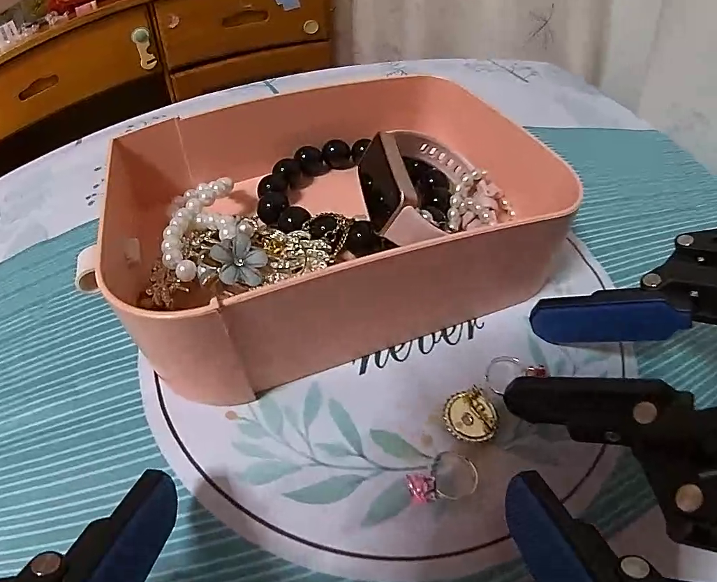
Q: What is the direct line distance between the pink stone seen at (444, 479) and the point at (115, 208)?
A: 152 millimeters
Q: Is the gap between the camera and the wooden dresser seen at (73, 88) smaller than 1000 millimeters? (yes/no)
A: yes
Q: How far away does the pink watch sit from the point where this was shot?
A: 157 millimeters
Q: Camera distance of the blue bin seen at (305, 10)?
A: I don't see any blue bin in this image.
